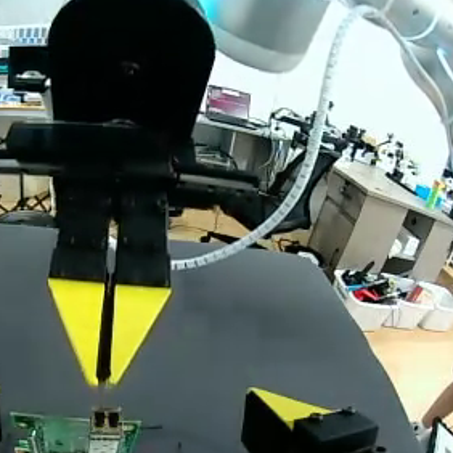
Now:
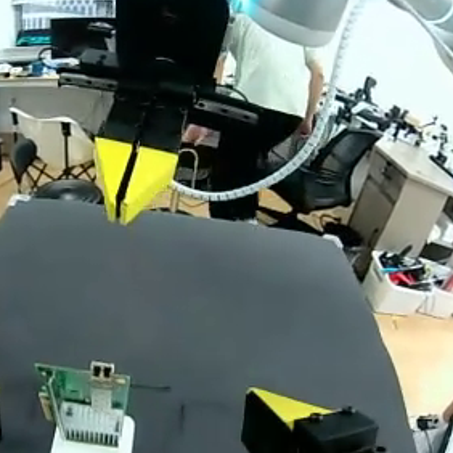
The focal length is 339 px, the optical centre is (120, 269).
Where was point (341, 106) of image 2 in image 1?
[296, 130]
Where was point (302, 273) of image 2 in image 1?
[284, 292]
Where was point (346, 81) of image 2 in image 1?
[300, 106]
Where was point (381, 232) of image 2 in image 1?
[342, 251]
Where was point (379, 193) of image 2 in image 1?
[339, 213]
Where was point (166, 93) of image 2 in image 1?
moved
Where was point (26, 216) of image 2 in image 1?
out of view
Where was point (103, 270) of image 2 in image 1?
hidden
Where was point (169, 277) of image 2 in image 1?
hidden
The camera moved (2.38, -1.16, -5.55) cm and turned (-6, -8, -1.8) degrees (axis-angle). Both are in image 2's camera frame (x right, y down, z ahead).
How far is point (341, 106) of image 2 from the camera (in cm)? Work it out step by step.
Same point in image 1: (296, 130)
Lens distortion: too large to triangulate
Depth: about 178.6 cm
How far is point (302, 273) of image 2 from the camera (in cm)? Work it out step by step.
Same point in image 1: (284, 292)
Lens distortion: too large to triangulate
Depth: about 52.9 cm
